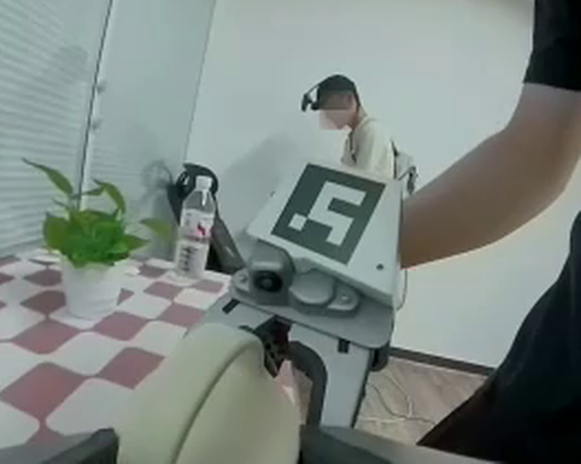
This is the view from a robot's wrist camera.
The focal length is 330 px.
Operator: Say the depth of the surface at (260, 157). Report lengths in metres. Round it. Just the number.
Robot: 1.99
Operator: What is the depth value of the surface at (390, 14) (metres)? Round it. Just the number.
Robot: 2.07
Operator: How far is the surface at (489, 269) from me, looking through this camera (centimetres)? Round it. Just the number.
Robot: 228
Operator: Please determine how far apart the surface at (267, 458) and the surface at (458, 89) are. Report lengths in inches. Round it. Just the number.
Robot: 102
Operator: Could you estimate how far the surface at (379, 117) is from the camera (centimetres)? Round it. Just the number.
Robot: 210
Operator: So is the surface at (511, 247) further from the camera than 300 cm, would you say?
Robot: nope
